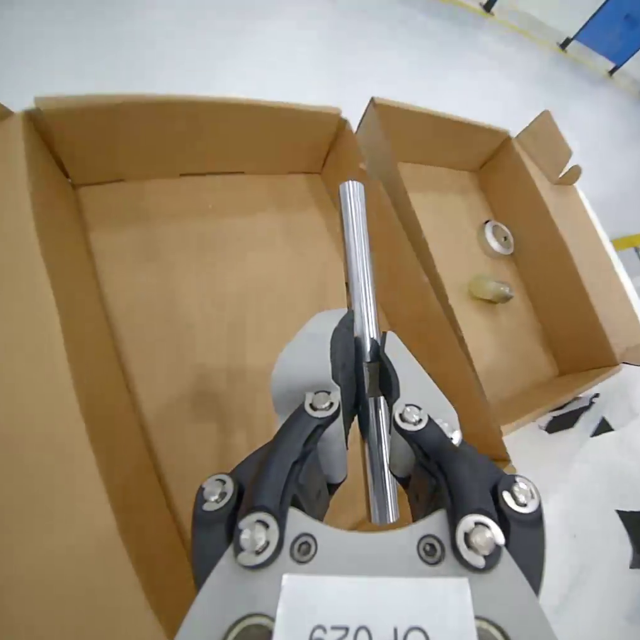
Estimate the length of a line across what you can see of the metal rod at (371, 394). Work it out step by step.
Physical size ≈ 14.9 cm
Edges: (352, 181), (384, 524)
Size in pixels = √((384 - 352)² + (524 - 181)²) = 344 px
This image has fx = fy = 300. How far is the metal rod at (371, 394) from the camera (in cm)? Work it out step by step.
Depth = focal length · physical size / size in pixels = 300 · 14.9 / 344 = 13.0 cm
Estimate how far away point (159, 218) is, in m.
0.221
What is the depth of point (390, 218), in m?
0.246
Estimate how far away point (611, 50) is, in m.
3.210
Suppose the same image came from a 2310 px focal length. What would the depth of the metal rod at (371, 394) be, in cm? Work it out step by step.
Depth = focal length · physical size / size in pixels = 2310 · 14.9 / 344 = 100.1 cm
